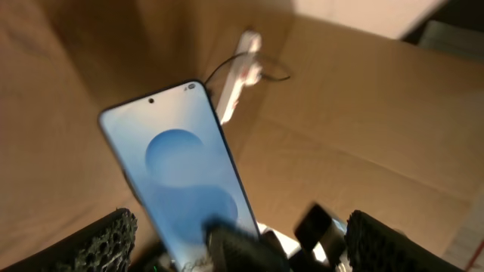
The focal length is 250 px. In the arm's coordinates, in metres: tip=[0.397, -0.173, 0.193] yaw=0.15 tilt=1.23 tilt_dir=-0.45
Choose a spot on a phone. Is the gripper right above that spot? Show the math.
Phone: at (162, 129)
Where the gripper would land: left of the image
Offset right in the image ≈ 0.044 m
Offset up in the image ≈ -0.044 m
Image right, in the arm's axes = (cos(yaw), sin(yaw)) = (cos(0.15), sin(0.15)) = (0.989, 0.149)
Image up, in the arm's axes = (-sin(yaw), cos(yaw)) = (-0.149, 0.989)
Move = offset right × image right + offset up × image up = 0.044 × (0.989, 0.149) + (-0.044) × (-0.149, 0.989) = (0.050, -0.037) m
Goal = tip + move = (0.397, -0.173) + (0.050, -0.037) = (0.447, -0.210) m
Distance to move = √(0.050² + (-0.037)²) = 0.062 m
Lined up (within 0.02 m)? 0.062 ≥ 0.02, so no
